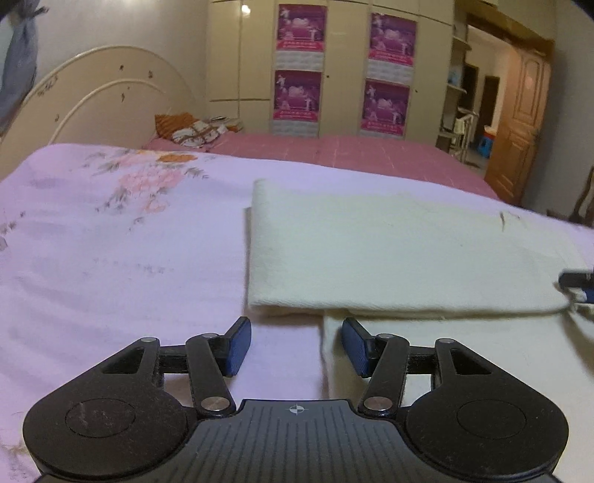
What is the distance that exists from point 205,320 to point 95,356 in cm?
7.2

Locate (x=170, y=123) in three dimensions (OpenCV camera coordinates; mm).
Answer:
(-771, -835, 1423)

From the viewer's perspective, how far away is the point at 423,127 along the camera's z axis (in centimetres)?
211.9

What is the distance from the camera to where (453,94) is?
212.4 cm

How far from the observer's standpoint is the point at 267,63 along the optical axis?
1.89m

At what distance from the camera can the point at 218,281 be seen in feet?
0.57

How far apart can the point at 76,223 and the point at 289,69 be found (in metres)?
2.30

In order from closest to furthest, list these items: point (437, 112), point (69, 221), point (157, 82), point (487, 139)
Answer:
point (69, 221)
point (157, 82)
point (437, 112)
point (487, 139)

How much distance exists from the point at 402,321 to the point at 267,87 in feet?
7.93

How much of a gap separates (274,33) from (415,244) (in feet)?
7.88

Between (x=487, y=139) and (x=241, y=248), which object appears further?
(x=487, y=139)

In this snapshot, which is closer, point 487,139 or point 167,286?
point 167,286

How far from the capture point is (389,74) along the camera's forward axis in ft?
6.11

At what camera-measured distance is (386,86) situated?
1.93 m

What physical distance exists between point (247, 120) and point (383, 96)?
47.59 inches

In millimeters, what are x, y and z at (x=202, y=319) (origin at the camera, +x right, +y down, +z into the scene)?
(-54, 34, 150)

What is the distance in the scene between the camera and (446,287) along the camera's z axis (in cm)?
16.3

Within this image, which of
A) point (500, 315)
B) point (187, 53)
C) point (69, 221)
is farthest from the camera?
point (187, 53)

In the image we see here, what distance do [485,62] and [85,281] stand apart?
6.31 meters

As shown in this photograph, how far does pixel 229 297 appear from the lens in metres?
0.16

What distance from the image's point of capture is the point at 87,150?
1.102 feet

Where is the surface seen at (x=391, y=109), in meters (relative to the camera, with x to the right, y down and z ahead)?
(0.821, -1.301, 2.059)

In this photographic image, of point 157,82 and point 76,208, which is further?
point 157,82
